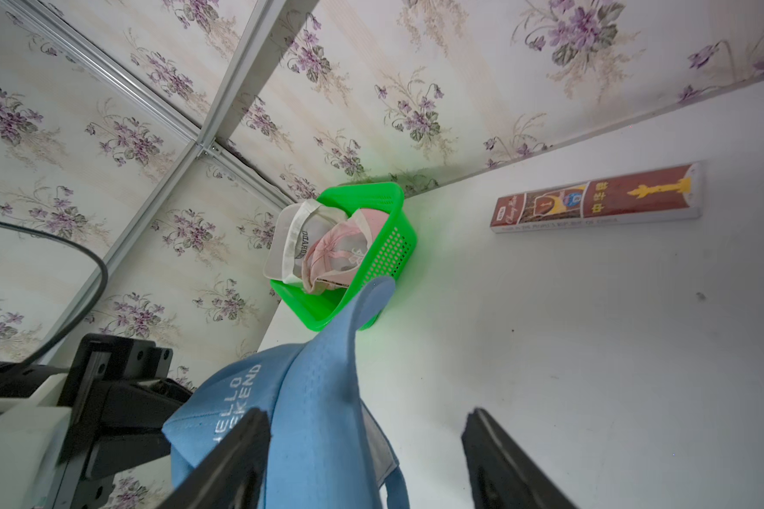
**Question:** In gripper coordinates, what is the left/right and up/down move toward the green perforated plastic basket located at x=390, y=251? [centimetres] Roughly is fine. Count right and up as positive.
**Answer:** (5, -12)

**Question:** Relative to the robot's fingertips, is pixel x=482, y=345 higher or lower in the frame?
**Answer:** higher

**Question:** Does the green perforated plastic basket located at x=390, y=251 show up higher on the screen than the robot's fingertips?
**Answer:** yes

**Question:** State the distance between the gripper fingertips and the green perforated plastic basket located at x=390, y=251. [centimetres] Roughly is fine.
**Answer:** 39

